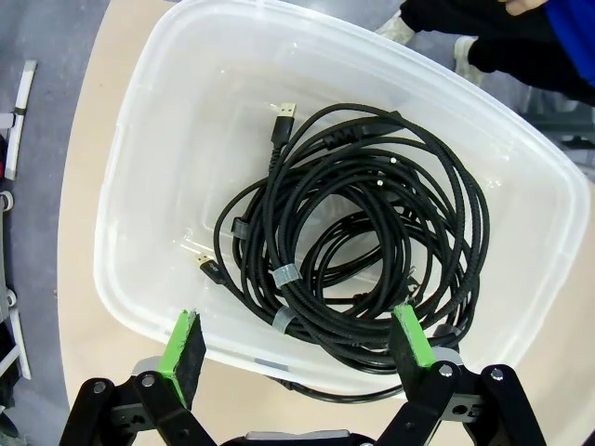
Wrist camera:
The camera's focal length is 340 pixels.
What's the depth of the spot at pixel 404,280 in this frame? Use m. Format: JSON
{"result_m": 0.240}
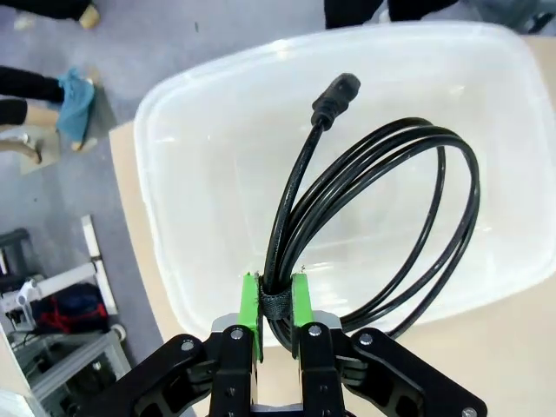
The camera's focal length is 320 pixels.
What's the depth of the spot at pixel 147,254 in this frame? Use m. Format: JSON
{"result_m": 0.354}
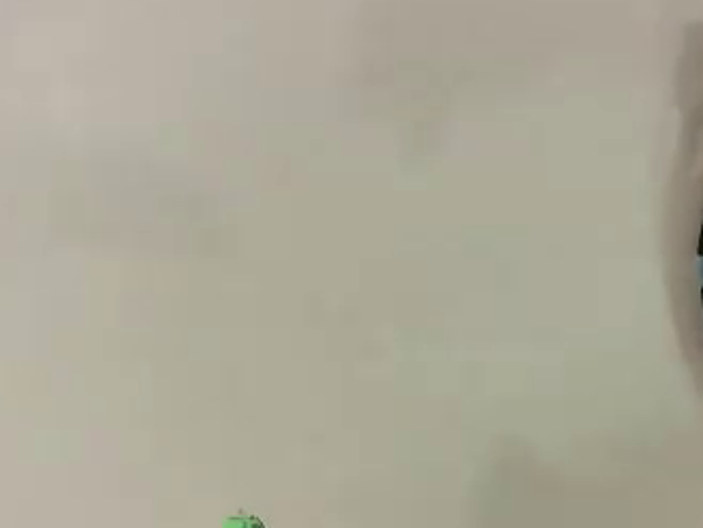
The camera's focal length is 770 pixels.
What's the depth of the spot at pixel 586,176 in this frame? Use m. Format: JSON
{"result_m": 0.261}
